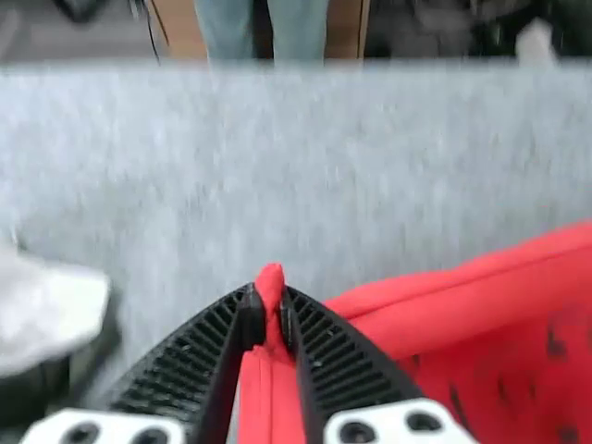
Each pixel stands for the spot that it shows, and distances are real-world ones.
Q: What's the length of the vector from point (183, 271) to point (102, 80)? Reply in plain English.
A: It's about 17.6 cm.
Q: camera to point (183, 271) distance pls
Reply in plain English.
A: Around 25.1 cm.
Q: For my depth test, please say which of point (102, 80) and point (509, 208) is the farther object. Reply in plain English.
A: point (102, 80)
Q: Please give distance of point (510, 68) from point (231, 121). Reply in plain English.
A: Roughly 20.4 cm in a straight line.
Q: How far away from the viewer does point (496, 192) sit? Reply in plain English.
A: Somewhere near 26.1 cm.
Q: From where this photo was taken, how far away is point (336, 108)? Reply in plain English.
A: 29.8 cm.
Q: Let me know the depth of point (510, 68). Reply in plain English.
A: Somewhere near 30.5 cm.
